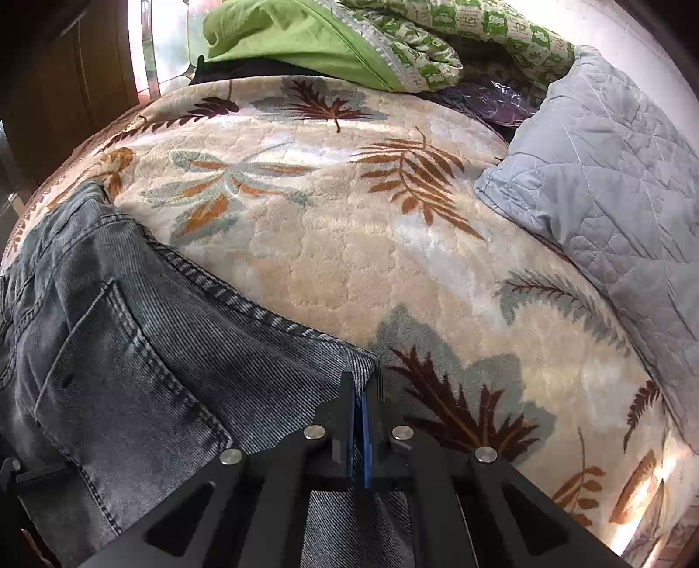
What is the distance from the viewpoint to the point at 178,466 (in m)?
0.09

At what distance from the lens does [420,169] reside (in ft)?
0.77

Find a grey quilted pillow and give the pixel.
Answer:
(612,184)

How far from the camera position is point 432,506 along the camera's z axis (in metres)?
0.05

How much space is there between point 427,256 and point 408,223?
0.03 meters

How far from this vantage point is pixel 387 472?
65 millimetres

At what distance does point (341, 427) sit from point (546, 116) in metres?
0.36

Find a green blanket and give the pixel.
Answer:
(305,39)

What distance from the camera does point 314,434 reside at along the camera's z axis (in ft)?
0.25

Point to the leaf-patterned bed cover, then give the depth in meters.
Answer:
[349, 218], 0.191 meters

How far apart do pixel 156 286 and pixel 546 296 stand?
0.29m

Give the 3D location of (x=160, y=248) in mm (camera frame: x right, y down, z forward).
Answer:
(-113, -34, 125)

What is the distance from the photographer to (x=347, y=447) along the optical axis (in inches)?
2.87

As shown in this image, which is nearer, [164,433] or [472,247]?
[164,433]

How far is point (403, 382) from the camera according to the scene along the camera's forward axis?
0.479ft

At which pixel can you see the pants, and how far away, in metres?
(130, 349), 0.090 metres

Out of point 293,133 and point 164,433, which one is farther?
point 293,133

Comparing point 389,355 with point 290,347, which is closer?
point 290,347

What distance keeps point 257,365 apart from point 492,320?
0.16 metres

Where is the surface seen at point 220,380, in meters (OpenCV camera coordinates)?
(-0.059, 0.032, 0.105)

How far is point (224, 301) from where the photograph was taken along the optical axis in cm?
12.8
